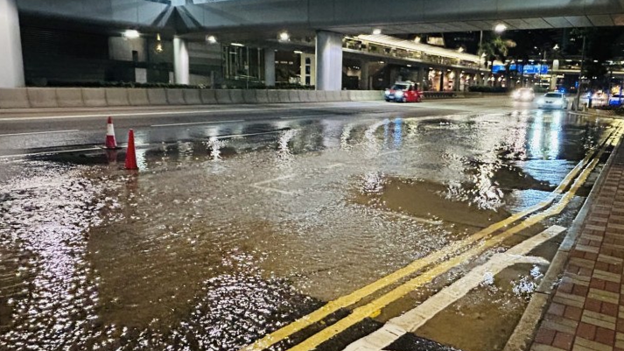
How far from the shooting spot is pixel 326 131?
15141mm

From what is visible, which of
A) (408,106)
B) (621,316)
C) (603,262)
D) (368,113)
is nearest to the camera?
(621,316)

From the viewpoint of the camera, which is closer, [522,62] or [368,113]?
[368,113]

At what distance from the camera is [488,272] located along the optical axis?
4.20 meters

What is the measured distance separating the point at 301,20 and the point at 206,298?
95.1 ft

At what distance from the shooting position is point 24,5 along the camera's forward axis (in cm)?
2847

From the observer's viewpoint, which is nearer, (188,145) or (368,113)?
(188,145)

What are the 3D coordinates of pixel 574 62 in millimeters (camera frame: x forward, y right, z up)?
(60489, 37657, 16202)

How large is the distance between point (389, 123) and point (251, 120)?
5610 mm

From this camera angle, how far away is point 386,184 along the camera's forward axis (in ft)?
25.5

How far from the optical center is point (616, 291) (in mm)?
3549

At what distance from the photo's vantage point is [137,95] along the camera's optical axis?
2513 cm

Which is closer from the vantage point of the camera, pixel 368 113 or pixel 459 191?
pixel 459 191

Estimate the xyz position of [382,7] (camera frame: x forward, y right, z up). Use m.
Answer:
(26.73, 4.29, 10.18)

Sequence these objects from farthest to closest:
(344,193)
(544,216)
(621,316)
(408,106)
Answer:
(408,106)
(344,193)
(544,216)
(621,316)

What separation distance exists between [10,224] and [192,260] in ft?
8.46

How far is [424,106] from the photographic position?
110ft

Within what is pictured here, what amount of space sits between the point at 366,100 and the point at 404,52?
16171mm

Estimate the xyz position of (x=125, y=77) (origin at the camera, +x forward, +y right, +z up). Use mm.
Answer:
(43809, -17076, 9145)

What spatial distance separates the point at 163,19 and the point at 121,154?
29451 millimetres

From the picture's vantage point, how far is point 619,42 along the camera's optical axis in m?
44.6

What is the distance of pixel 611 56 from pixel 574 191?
140 ft

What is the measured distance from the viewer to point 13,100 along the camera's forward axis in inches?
819
